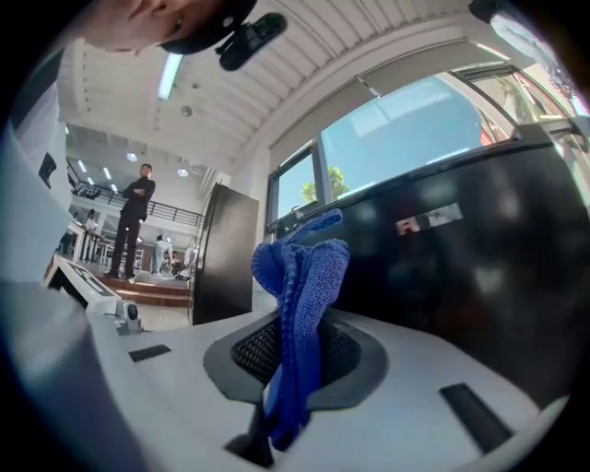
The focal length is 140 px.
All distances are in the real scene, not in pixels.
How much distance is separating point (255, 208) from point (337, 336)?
46.69 inches

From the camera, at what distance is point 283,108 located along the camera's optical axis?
1.625 metres

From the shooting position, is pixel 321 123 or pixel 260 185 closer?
pixel 321 123

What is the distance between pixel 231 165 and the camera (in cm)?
282.3

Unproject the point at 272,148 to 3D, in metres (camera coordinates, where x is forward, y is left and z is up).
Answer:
(2.167, 0.464, 1.551)

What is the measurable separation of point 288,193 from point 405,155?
52.15 inches

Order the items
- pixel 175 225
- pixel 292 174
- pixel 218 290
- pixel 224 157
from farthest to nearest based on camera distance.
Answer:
pixel 175 225, pixel 224 157, pixel 292 174, pixel 218 290

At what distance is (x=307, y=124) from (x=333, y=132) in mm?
453

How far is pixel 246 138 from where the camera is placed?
2.292 m

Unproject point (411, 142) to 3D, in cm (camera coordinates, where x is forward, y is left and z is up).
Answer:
(78.1, -87.9, 74.5)

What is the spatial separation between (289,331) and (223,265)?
3.146 ft

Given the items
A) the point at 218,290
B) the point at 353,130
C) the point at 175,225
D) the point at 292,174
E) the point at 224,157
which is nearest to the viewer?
the point at 218,290

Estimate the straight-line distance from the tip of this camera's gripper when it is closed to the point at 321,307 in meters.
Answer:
0.041

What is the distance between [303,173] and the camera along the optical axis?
159.0 centimetres

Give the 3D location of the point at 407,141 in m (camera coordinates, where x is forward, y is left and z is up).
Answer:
(0.808, -0.858, 0.766)

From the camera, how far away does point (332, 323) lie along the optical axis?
0.074 metres

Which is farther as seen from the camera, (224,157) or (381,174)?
(224,157)

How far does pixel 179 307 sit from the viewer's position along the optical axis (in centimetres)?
122.0

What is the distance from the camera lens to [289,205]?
1.678 meters

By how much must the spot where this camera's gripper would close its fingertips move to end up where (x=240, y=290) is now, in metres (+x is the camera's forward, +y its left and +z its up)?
(0.818, 0.418, -0.331)

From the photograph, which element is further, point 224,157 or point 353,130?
point 224,157

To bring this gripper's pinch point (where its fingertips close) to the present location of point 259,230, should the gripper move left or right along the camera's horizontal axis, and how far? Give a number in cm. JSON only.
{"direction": "left", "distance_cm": 50.5}

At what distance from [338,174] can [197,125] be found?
9.045 feet

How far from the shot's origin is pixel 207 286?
772 mm

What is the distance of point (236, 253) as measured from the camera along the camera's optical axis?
961 mm

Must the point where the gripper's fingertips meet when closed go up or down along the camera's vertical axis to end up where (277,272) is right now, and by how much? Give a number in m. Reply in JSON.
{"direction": "up", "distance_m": 0.027}

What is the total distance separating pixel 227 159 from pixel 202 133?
0.812 metres
